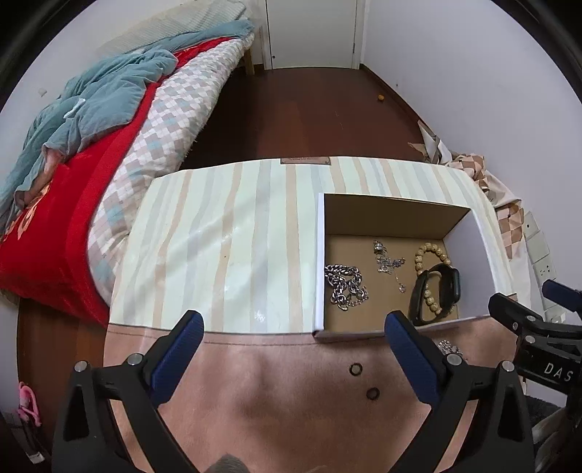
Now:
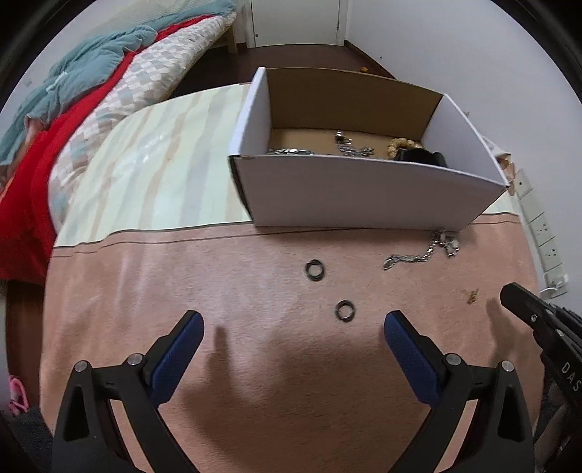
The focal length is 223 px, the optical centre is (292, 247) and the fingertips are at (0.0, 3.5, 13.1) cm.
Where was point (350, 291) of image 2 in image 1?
[377, 381]
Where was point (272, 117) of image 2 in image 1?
[325, 232]
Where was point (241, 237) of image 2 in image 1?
[304, 345]
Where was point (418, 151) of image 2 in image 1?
[440, 267]
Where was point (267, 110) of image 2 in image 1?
[324, 233]
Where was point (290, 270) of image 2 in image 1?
[339, 369]
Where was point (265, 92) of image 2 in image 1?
[322, 217]
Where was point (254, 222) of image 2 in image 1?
[313, 335]
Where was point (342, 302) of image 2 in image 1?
[372, 388]
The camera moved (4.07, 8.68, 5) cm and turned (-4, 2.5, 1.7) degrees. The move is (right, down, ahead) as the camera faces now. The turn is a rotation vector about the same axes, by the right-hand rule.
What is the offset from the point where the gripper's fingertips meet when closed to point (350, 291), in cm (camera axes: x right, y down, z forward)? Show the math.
Match in image 1: (377, 381)
Lens distortion: too large to triangulate
Depth by eye ~ 13.9 cm
Right of the camera ~ 3.7 cm
Down from the camera ~ 2.9 cm
From the fingertips = (right, down, depth) - fingertips = (3.7, 2.9, 13.9) - (0.0, 3.5, 13.1) = (3.7, -0.6, 0.8) cm
Between the fingers? maybe
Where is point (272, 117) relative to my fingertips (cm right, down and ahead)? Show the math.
Match in image 1: (325, 232)
Lens distortion: too large to triangulate
Depth by eye ~ 18.8 cm
Right of the camera ~ -1.9 cm
Down from the camera ~ -12.4 cm
From the fingertips = (right, down, depth) - fingertips = (-1.9, -12.4, 18.8) - (0.0, 3.5, 13.1) = (-1.9, -15.9, 5.7) cm
Between the fingers? no
